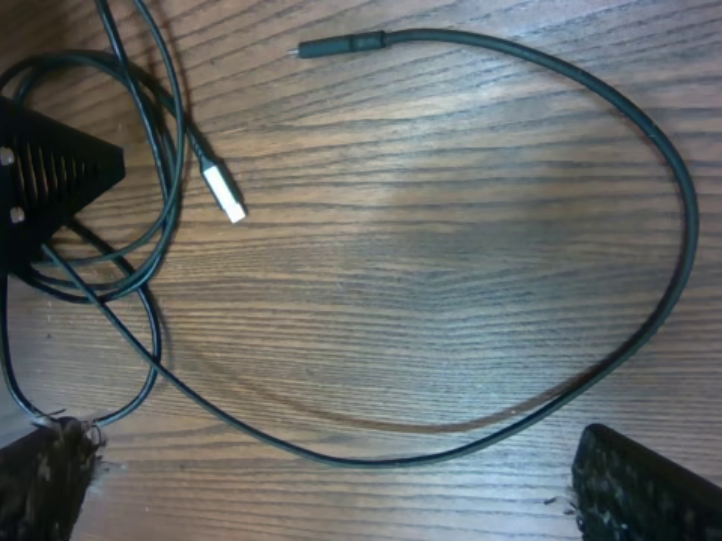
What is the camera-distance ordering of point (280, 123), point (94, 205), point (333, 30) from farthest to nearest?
point (94, 205)
point (280, 123)
point (333, 30)

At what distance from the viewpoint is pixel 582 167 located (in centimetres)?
18.4

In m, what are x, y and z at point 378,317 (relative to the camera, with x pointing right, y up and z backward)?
(0.008, -0.022, -0.232)

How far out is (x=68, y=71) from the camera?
9.61 inches

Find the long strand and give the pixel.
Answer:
(689, 226)

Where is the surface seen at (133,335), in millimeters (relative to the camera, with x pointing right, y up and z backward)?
(-138, -40, -290)

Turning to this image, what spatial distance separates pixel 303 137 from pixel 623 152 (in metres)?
0.127

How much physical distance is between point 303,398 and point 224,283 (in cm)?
7.5

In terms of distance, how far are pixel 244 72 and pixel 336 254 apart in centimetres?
9.1

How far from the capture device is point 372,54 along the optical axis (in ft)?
0.638

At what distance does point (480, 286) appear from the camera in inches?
8.32

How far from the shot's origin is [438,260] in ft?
0.700

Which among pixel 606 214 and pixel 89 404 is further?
pixel 89 404

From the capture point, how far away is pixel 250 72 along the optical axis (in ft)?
0.699

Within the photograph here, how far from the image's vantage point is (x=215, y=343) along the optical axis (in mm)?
271

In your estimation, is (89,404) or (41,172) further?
(89,404)

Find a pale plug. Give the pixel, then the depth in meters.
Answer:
(220, 191), 0.233 meters

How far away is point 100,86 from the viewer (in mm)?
241

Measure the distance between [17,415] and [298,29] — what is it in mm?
356
